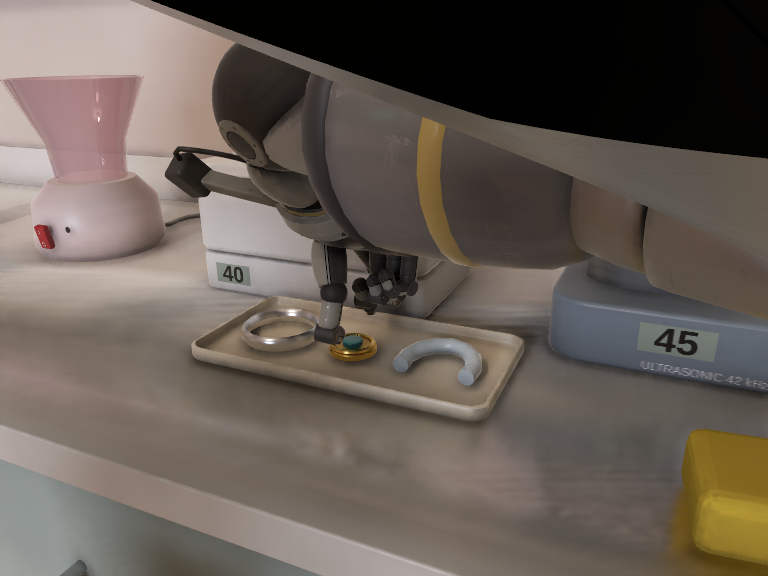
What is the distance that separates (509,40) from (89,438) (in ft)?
1.323

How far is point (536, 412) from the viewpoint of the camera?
0.413m

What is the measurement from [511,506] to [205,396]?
0.735 feet

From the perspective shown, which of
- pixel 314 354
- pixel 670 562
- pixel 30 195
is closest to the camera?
pixel 670 562

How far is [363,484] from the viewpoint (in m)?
0.347

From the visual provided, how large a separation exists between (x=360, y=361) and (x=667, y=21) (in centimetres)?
40.8

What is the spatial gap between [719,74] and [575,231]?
123mm

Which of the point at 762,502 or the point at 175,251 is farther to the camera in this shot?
the point at 175,251

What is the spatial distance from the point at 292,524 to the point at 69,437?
170 millimetres

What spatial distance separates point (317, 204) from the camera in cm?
36.4

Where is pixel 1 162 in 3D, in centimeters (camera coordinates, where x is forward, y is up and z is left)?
(117.8, 23.5, 71.7)

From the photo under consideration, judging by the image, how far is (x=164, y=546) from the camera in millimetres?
416

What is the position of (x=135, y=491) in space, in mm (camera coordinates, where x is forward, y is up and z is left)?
(368, -119, 146)

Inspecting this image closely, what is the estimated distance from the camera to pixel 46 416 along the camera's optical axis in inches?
16.43

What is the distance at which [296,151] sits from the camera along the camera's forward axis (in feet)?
0.970

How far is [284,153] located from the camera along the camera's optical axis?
303mm

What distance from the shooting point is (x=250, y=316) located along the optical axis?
1.827 feet

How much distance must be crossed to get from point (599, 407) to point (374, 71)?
16.47 inches

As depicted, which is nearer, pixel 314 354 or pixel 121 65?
pixel 314 354

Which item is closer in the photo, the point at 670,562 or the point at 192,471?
the point at 670,562

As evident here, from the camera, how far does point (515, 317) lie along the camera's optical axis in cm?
56.0

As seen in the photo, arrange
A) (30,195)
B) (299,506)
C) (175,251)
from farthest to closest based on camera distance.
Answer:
(30,195), (175,251), (299,506)

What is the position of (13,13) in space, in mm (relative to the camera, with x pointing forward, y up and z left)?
(1054, 460, 621)
